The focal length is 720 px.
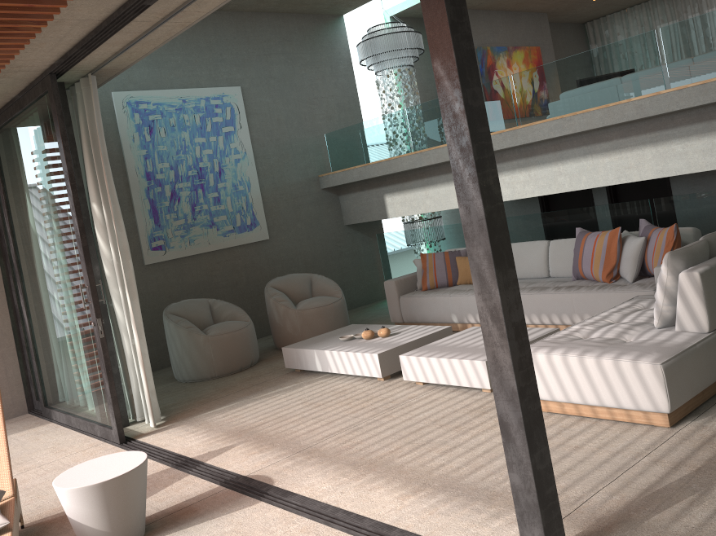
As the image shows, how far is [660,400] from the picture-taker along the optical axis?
12.7 ft

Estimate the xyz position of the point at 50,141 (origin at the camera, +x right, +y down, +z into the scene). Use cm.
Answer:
(-247, -102, 578)

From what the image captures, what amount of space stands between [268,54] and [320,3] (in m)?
1.03

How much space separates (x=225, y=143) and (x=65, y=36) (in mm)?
4465

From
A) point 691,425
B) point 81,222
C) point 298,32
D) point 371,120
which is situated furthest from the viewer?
point 298,32

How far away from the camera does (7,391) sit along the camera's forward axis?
757 cm

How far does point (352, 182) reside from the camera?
9.61 meters

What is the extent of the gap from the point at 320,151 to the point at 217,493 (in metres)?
6.52

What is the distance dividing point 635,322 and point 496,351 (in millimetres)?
2297

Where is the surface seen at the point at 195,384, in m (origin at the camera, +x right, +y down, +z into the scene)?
(-1.63, 1.16, 7.43)

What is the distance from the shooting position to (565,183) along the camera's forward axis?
7.42 meters

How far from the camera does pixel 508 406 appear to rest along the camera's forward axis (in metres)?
2.78

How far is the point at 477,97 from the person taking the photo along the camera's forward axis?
268 cm

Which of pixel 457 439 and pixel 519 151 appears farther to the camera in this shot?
pixel 519 151

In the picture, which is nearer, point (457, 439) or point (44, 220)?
point (457, 439)

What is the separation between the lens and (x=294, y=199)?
986cm

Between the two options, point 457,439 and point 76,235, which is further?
point 76,235

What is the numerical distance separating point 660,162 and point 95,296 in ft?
16.6

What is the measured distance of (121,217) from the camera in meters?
5.98

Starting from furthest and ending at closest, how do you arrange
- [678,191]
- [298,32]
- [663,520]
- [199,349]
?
[298,32]
[678,191]
[199,349]
[663,520]

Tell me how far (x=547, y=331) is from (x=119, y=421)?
3380 mm

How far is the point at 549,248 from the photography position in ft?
23.7

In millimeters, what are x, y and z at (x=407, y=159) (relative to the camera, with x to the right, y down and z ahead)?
(603, -1329, 8715)
